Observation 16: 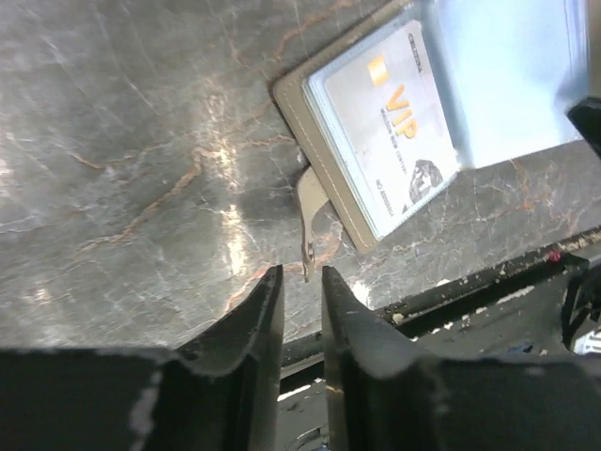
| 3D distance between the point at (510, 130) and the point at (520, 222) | 4 inches |
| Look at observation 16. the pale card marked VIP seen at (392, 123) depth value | 8 inches |
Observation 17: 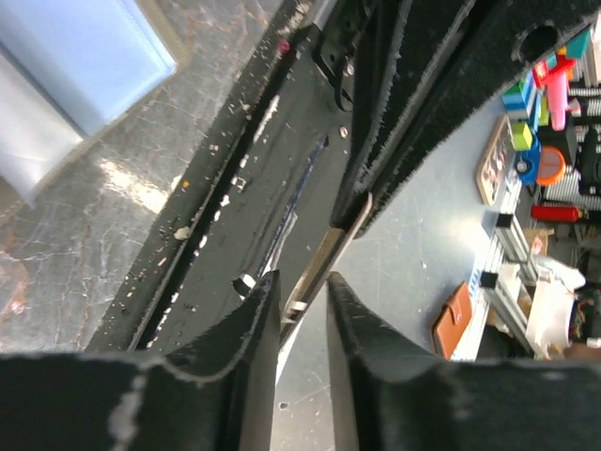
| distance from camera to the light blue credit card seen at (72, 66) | 8 inches |
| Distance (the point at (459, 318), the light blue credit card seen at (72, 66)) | 22 inches |
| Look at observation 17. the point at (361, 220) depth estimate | 5 inches |
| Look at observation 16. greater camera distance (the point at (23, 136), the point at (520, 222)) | The point at (520, 222) |
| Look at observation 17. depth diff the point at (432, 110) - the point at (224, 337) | 1 inch |
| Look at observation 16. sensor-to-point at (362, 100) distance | 7 inches |
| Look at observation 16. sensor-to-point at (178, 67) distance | 6 inches |
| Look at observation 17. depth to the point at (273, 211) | 13 inches |
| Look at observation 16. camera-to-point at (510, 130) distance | 9 inches |
